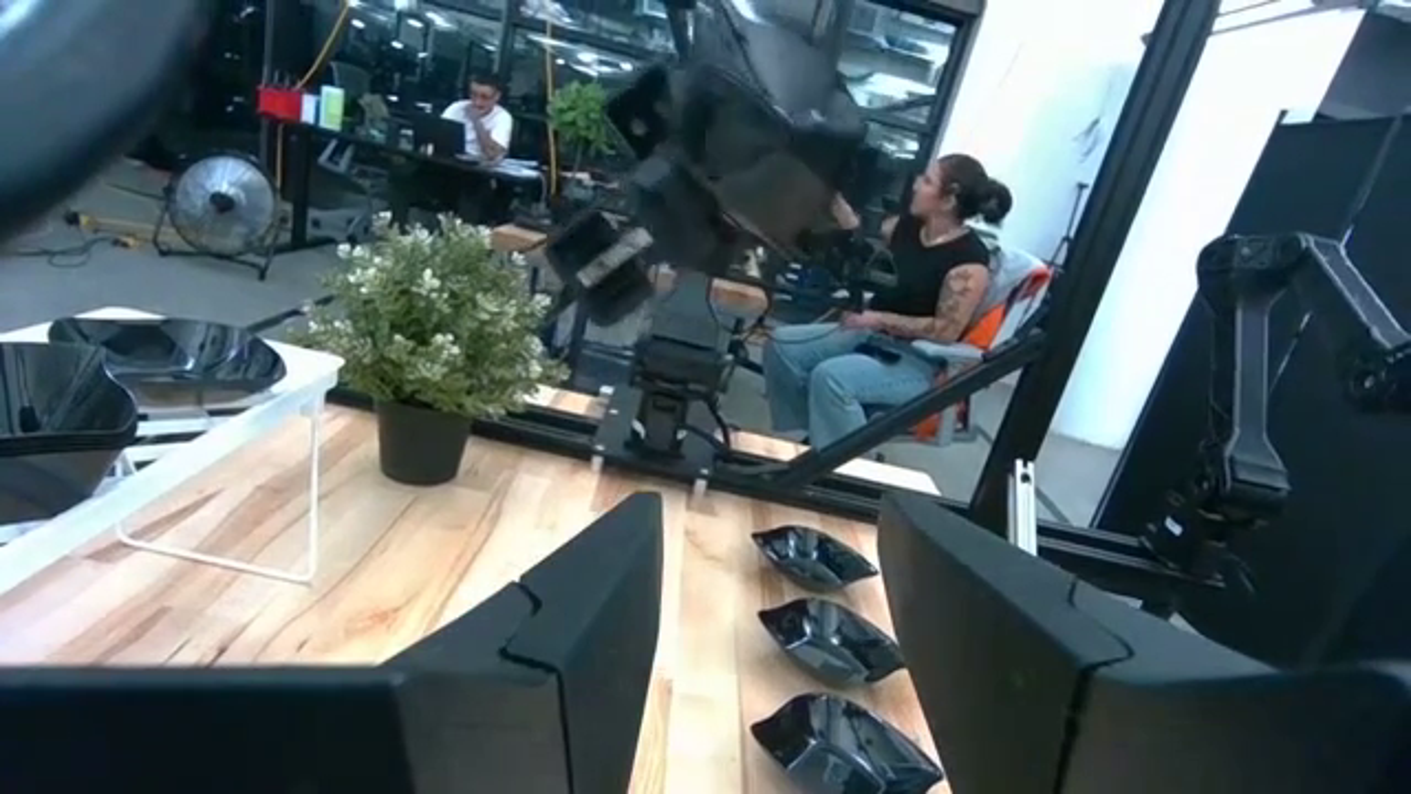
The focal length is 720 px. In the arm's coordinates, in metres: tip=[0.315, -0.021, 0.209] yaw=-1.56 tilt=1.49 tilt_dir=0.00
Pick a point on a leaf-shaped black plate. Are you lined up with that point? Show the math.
Leaf-shaped black plate: at (825, 636)
Where the gripper would land, going straight down: below the image
Error right in the image ≈ 0.123 m
Error up in the image ≈ 0.306 m
Image right, in the arm's axes = (cos(yaw), sin(yaw)) = (cos(-1.56), sin(-1.56)) = (0.011, -1.000)
Image up, in the arm's axes = (-sin(yaw), cos(yaw)) = (1.000, 0.011)
Move = error right * image right + error up * image up = 0.123 * (0.011, -1.000) + 0.306 * (1.000, 0.011) = (0.307, -0.120) m
New position = tip + move = (0.315, -0.021) + (0.307, -0.120) = (0.622, -0.141) m
Distance to move = sqrt(0.307^2 + (-0.120)^2) = 0.330 m
Lined up (within 0.02 m)? 0.330 >= 0.02, so no
